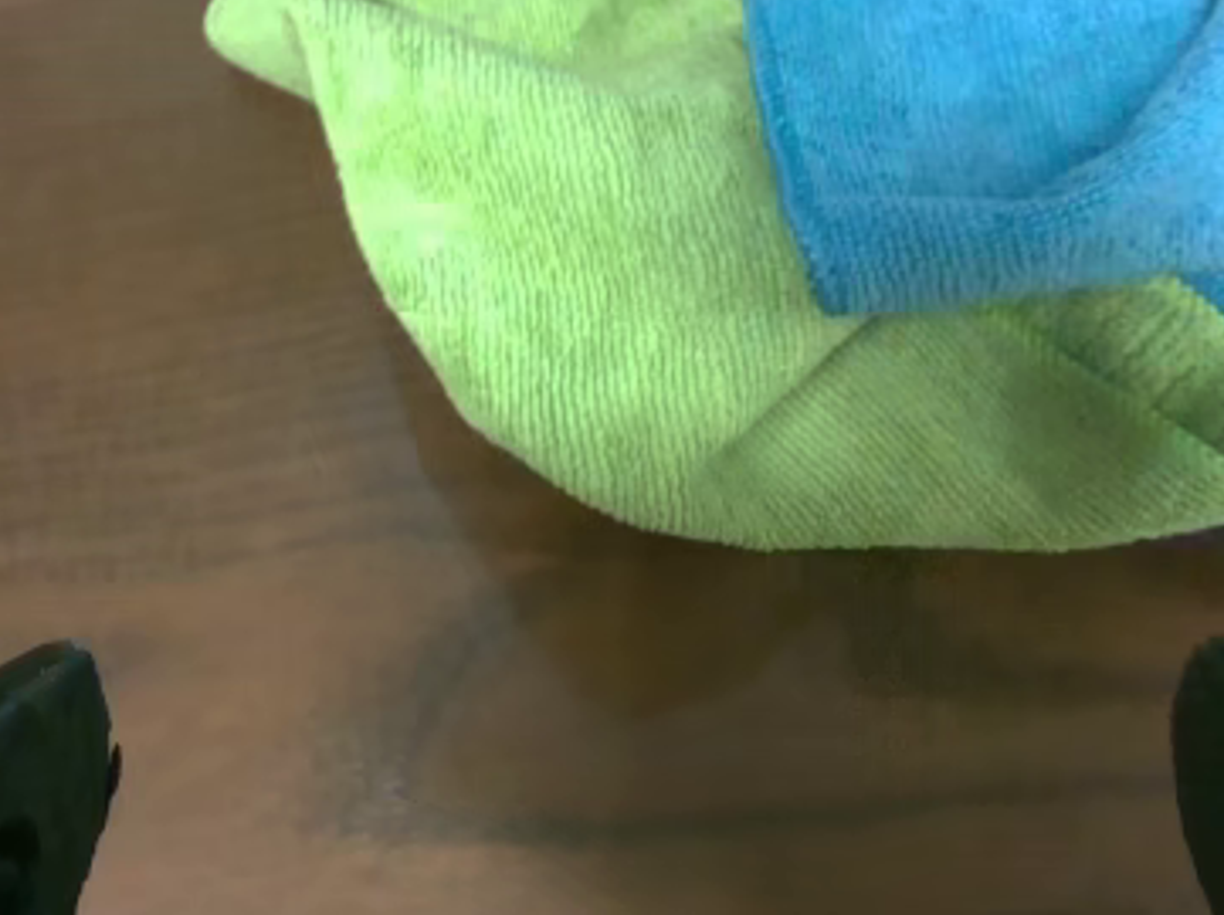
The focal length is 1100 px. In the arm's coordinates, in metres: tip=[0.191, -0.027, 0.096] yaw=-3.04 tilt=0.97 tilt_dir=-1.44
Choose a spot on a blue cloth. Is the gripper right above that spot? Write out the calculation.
Blue cloth: at (1103, 86)
Spot straight below the gripper: (650, 848)
Offset right in the image ~ 0.083 m
Offset up in the image ~ 0.117 m
Image right, in the arm's axes = (cos(yaw), sin(yaw)) = (cos(-3.04), sin(-3.04)) = (-0.995, -0.101)
Image up, in the arm's axes = (-sin(yaw), cos(yaw)) = (0.101, -0.995)
Move = offset right * image right + offset up * image up = 0.083 * (-0.995, -0.101) + 0.117 * (0.101, -0.995) = (-0.071, -0.125) m
New position = tip + move = (0.191, -0.027) + (-0.071, -0.125) = (0.120, -0.152) m
Distance to move = sqrt((-0.071)**2 + (-0.125)**2) = 0.144 m
Lined up (within 0.02 m)? 0.144 >= 0.02, so no
